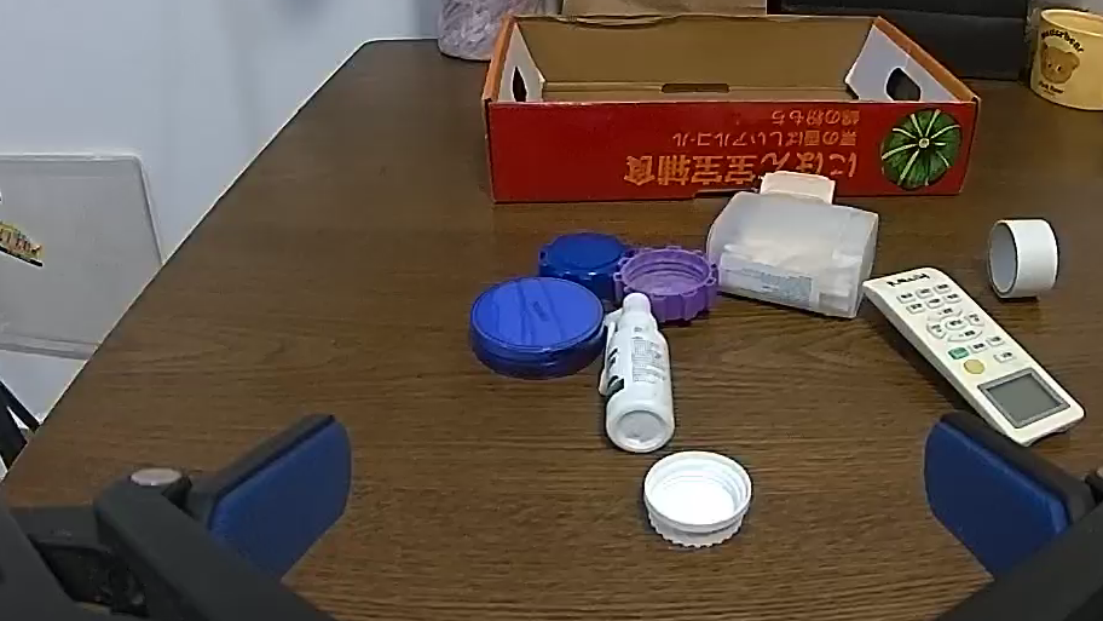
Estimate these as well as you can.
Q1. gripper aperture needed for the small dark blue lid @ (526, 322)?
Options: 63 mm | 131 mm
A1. 63 mm

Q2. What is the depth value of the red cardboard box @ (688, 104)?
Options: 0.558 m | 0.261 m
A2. 0.558 m

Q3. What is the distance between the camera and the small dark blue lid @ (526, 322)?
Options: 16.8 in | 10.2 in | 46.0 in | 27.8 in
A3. 16.8 in

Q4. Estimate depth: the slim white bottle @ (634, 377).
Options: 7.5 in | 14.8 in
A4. 14.8 in

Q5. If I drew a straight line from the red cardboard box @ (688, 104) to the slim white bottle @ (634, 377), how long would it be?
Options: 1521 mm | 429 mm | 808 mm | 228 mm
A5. 228 mm

